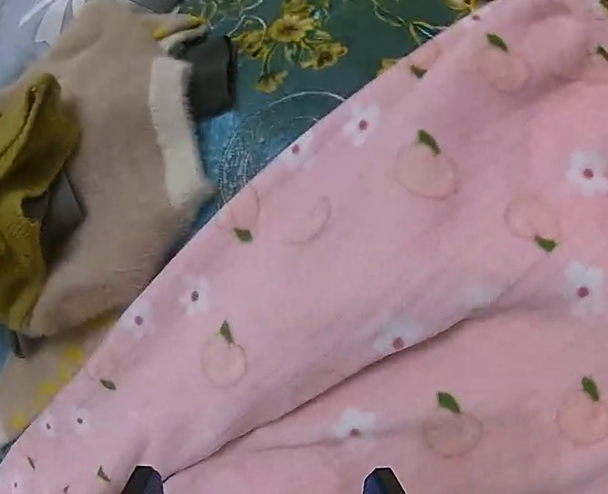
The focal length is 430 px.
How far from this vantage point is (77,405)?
1.211 ft

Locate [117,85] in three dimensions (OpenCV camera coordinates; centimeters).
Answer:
(-16.8, -16.5, 36.3)

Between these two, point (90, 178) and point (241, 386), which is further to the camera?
point (90, 178)

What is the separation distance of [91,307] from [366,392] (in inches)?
9.75

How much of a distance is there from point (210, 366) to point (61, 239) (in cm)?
19.8

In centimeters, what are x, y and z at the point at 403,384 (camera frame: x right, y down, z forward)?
(6.8, 8.9, 27.2)

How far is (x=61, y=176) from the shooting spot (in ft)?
1.179

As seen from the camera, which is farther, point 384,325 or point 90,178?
point 90,178

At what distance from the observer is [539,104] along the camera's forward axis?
0.876 ft

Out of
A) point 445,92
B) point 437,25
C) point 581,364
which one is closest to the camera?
point 581,364

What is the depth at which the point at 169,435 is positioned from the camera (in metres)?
0.308

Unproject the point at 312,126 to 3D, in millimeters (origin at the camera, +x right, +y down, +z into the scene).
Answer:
(9, -103, 356)

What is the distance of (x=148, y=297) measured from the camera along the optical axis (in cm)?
34.7

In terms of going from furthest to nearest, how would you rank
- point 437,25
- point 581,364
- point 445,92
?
point 437,25 > point 445,92 > point 581,364

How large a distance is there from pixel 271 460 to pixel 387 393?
0.105 metres

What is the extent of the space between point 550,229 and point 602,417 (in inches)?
4.93

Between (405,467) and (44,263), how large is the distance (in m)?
0.349

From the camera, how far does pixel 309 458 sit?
0.936ft

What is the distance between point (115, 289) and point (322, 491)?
240 millimetres

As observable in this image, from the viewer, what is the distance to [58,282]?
13.41 inches

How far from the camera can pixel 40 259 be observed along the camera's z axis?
0.327 metres

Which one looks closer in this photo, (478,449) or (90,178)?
(478,449)

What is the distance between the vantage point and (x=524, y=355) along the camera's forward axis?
248 millimetres
